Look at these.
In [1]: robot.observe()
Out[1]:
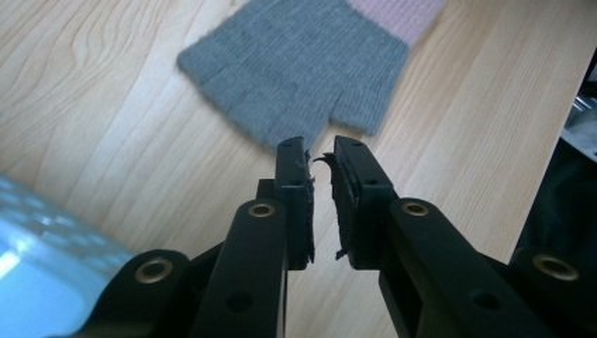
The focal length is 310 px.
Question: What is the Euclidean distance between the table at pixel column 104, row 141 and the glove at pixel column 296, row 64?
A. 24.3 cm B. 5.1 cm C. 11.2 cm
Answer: C

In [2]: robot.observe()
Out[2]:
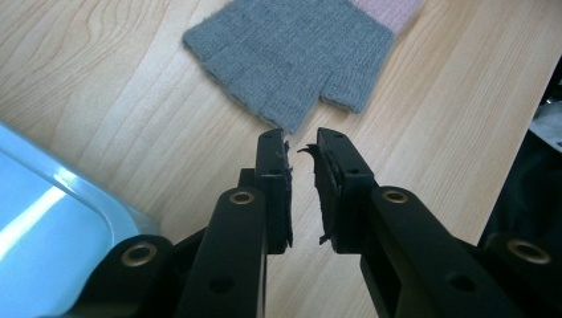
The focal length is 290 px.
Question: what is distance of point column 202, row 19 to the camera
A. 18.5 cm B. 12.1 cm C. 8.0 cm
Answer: A

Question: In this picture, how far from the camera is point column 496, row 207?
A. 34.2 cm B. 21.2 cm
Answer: B

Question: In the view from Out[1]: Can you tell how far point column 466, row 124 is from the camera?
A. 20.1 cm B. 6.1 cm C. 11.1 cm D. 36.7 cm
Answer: A

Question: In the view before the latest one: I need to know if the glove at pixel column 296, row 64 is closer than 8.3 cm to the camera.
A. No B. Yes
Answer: A

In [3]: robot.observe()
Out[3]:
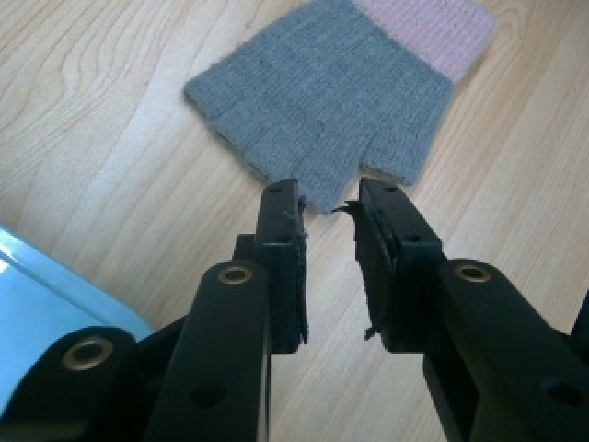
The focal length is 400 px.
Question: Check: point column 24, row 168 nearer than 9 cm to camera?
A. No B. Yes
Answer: A

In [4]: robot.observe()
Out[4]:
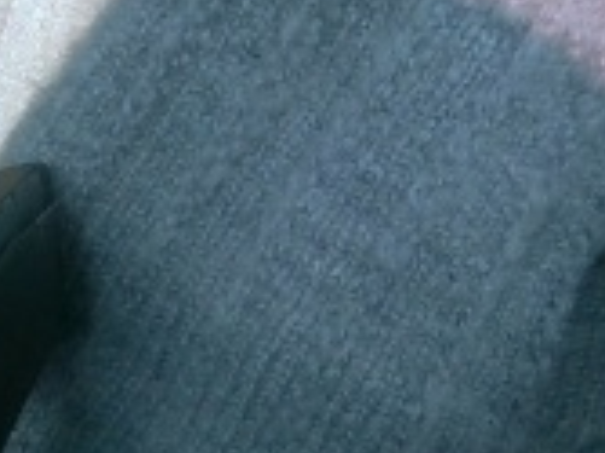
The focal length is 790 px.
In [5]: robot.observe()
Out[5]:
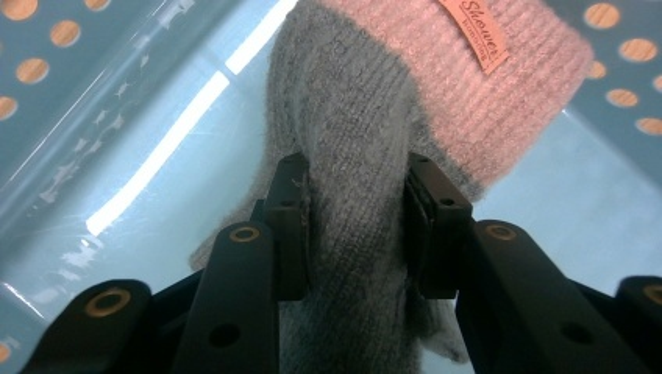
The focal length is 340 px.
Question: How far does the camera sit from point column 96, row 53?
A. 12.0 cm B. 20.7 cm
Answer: A

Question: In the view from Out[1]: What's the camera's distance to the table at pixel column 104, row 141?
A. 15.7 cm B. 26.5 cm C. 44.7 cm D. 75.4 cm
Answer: A

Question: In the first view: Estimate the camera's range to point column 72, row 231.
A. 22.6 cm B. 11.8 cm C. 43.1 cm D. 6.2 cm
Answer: B

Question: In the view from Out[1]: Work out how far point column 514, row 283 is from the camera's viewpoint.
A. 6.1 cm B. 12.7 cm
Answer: A

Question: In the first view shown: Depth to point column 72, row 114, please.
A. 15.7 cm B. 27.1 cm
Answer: A

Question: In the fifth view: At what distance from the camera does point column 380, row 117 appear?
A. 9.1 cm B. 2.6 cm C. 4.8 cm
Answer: A

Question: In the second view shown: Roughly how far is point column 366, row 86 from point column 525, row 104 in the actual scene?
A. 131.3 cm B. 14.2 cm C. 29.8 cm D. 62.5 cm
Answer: B

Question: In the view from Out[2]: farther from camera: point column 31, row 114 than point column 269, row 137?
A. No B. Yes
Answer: B

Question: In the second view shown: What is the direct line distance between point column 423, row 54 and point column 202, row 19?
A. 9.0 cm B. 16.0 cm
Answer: B

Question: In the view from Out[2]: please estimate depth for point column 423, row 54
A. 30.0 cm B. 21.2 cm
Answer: B

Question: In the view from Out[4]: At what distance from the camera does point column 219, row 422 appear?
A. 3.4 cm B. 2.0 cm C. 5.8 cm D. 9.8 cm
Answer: D

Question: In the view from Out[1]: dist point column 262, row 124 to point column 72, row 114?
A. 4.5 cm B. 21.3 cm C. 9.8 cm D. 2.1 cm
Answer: C

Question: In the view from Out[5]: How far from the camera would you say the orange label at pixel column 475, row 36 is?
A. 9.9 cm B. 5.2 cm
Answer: A

